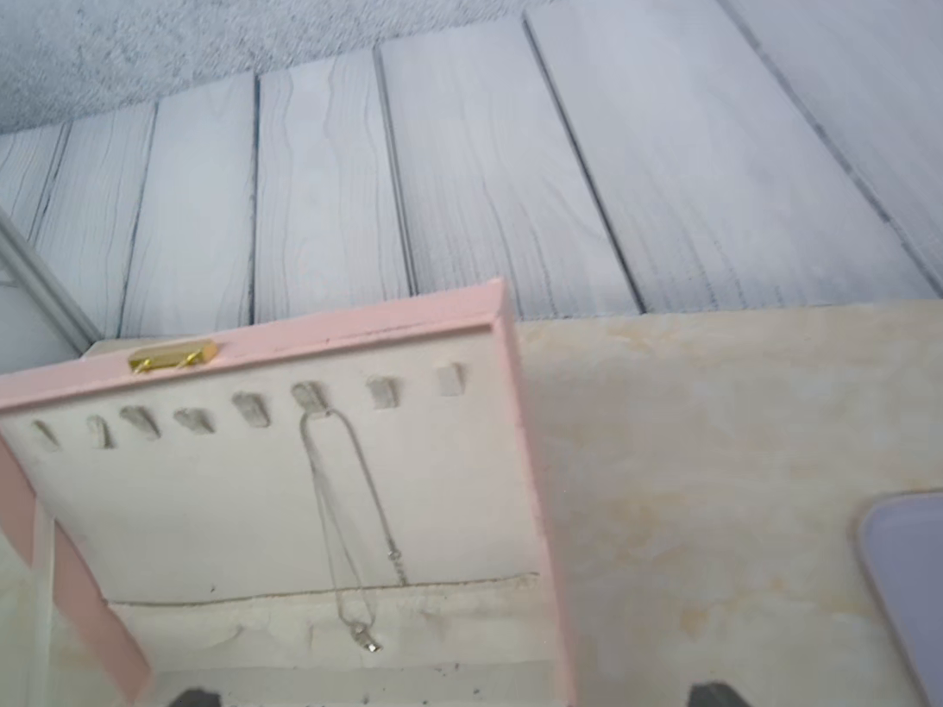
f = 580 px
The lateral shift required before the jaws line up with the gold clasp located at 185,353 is 0.104 m left.
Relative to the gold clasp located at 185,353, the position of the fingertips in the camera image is lower.
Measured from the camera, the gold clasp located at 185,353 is 0.224 m away.
